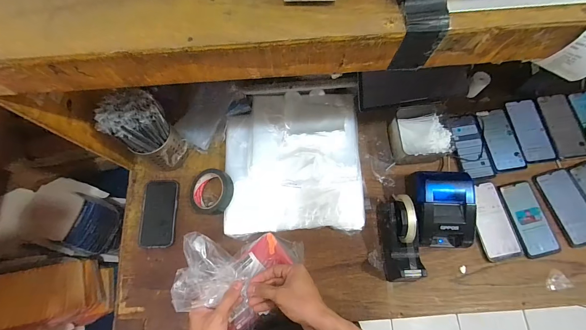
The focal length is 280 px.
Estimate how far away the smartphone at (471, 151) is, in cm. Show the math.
Edge pixels: (460, 116), (480, 179)
True size across the view ≈ 15.9 cm
Apparent size = √((480 - 460)² + (179 - 116)²) = 66 px
Distance = focal length × true size / apparent size = 280 × 15.9 / 66 = 67.5 cm
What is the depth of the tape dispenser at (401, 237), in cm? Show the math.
Edge pixels: (392, 195), (407, 280)
True size across the view ≈ 17.7 cm
Apparent size = √((407 - 392)² + (280 - 195)²) = 86 px
Distance = focal length × true size / apparent size = 280 × 17.7 / 86 = 57.6 cm
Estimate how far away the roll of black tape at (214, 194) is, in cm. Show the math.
Edge pixels: (212, 168), (212, 214)
True size across the view ≈ 10.4 cm
Apparent size = 214 - 168 = 46 px
Distance = focal length × true size / apparent size = 280 × 10.4 / 46 = 63.3 cm
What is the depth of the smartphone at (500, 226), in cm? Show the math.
Edge pixels: (476, 185), (507, 258)
True size across the view ≈ 17.6 cm
Apparent size = √((507 - 476)² + (258 - 185)²) = 79 px
Distance = focal length × true size / apparent size = 280 × 17.6 / 79 = 62.4 cm
